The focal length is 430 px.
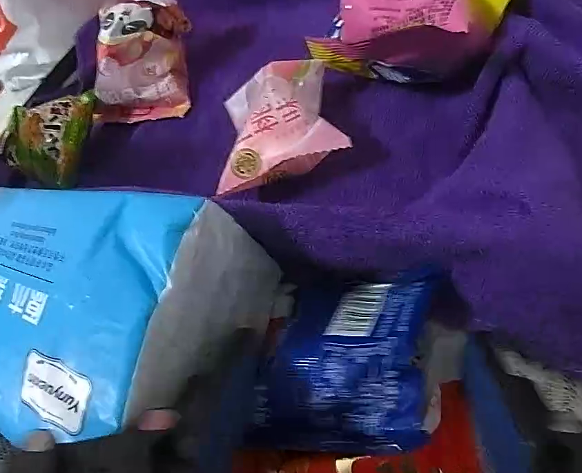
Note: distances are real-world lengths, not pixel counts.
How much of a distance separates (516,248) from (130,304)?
9.6 cm

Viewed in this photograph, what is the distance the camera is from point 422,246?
0.344 ft

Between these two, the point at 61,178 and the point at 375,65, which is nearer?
the point at 375,65

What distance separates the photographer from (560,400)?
0.325ft

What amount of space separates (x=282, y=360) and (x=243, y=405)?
17mm

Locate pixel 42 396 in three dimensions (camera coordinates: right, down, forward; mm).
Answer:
(-67, 41, 92)

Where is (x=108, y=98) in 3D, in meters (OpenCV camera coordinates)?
(-0.113, -0.081, 0.231)

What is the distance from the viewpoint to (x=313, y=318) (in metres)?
0.119

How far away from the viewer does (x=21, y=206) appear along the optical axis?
0.137 m

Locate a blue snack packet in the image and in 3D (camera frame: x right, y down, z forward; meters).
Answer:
[347, 360], at (0.014, 0.031, 0.103)

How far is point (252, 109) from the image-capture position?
0.574 ft

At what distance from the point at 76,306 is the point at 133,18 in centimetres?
18.3

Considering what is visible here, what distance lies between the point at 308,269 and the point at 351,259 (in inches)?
0.83

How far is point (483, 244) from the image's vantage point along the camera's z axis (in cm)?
9.8

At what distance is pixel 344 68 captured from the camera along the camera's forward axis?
18.7 cm

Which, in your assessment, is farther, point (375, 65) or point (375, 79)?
point (375, 79)

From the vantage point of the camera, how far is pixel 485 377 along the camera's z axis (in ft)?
0.288

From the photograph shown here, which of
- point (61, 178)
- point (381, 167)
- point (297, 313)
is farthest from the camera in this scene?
point (61, 178)
